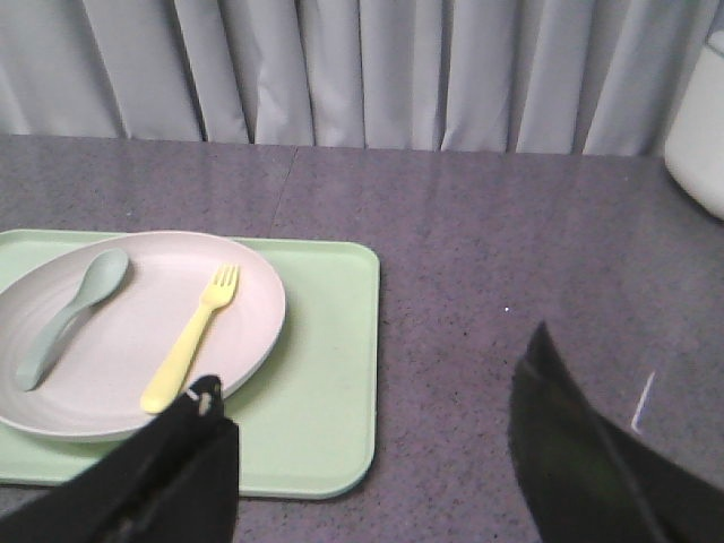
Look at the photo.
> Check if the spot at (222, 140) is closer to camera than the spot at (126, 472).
No.
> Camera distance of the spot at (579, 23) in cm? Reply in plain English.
Its depth is about 63.3 centimeters.
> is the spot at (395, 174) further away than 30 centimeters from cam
Yes.
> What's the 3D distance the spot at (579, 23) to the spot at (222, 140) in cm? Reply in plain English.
roughly 46.6 centimeters
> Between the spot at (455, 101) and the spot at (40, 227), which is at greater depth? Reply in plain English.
The spot at (455, 101) is further.
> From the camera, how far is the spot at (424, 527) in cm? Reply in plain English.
32.0 centimeters, roughly.
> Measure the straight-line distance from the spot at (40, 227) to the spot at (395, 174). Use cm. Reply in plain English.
Best guess: 39.3 centimeters.
